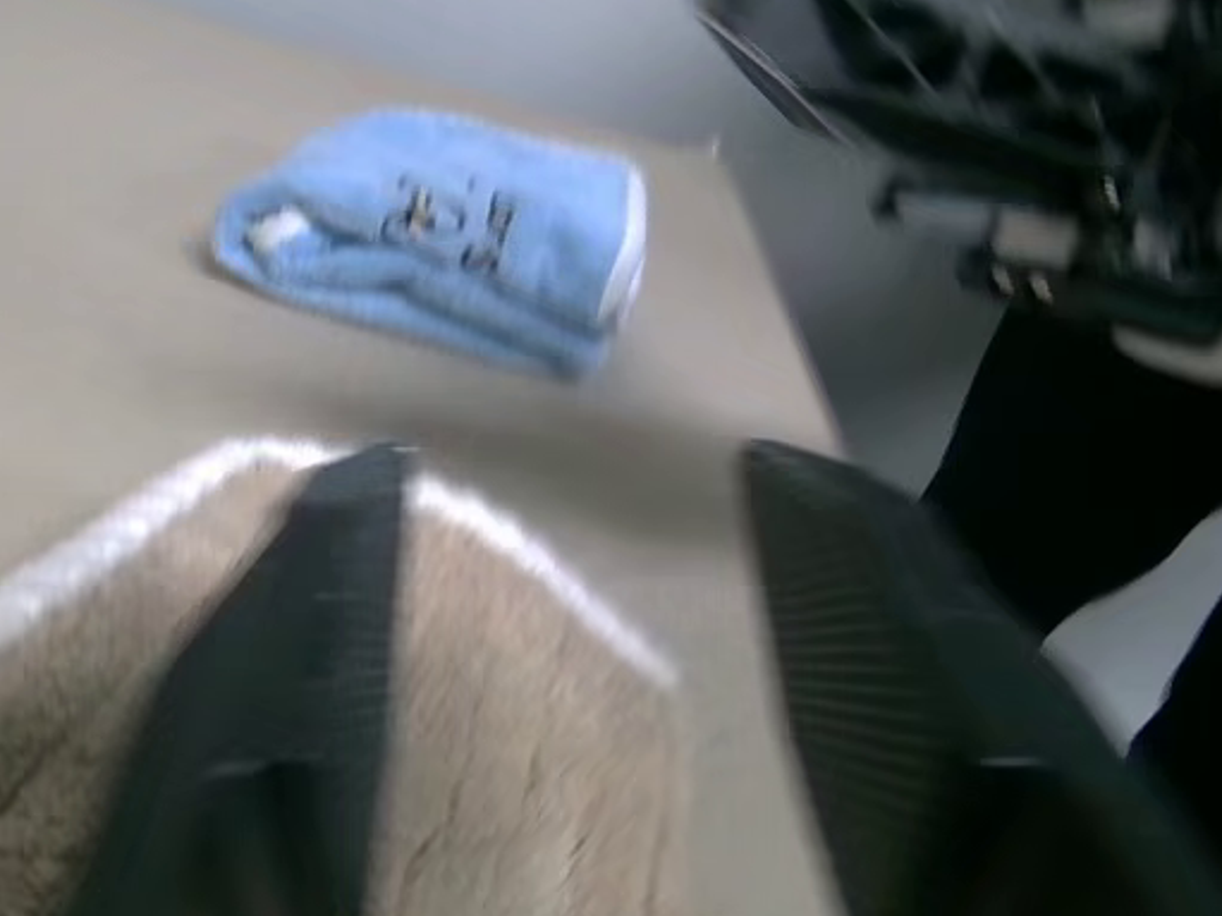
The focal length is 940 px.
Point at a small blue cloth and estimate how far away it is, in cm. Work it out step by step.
Location: (460, 233)
Edges: (247, 184), (640, 279)
Size in pixels = sqrt((640 - 247)**2 + (279 - 184)**2) = 404 px
True size ~ 14.3 cm
Distance = focal length * true size / size in pixels = 940 * 14.3 / 404 = 33.3 cm
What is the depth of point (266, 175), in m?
0.333
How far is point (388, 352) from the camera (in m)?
0.334
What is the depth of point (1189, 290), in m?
0.148
